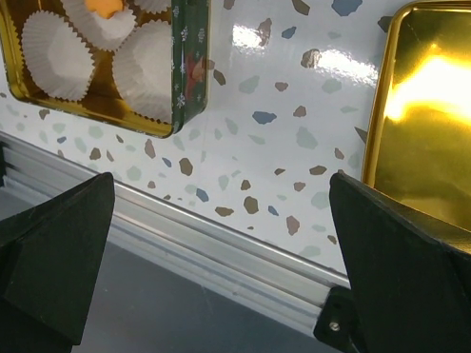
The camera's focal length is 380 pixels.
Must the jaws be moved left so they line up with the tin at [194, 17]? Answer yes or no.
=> yes
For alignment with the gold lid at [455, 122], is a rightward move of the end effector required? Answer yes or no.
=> yes
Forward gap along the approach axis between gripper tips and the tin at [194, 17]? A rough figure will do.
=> ~15 cm
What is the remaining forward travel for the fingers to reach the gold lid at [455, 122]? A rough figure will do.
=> ~8 cm
